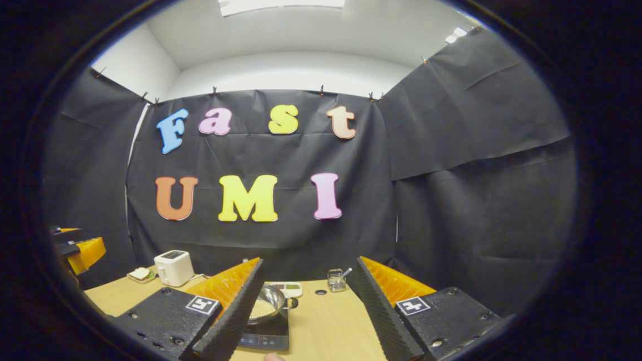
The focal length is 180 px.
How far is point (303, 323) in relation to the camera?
412 mm

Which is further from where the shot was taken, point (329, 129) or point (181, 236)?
point (329, 129)

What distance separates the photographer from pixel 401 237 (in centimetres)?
96.8

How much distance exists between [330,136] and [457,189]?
2.694ft

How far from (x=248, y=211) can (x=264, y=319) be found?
0.730 meters

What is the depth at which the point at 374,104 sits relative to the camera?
124.7 cm

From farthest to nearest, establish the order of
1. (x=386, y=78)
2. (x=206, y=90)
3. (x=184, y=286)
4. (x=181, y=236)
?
(x=386, y=78) > (x=206, y=90) > (x=181, y=236) > (x=184, y=286)

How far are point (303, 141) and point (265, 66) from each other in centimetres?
112.7

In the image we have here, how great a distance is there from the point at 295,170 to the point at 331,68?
1312mm

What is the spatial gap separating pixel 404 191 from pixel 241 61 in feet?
6.689

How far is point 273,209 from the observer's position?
985 mm

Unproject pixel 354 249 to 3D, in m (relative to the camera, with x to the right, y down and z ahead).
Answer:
(0.202, 0.458, 0.987)

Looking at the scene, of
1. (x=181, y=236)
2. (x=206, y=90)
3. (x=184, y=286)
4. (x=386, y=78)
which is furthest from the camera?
(x=386, y=78)

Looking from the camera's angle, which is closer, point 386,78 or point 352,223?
point 352,223

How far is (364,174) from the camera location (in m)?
1.097

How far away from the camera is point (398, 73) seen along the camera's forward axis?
5.190ft

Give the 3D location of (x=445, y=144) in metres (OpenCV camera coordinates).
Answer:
(0.587, -0.202, 0.681)

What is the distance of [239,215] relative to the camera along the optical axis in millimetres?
945

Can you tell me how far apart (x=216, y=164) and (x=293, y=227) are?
64.6 centimetres

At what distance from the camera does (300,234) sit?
97.1 cm

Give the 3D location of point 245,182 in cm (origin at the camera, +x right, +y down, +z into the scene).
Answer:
(-43.7, 1.1, 99.4)

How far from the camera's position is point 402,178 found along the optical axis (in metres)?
0.998

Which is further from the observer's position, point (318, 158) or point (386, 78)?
point (386, 78)
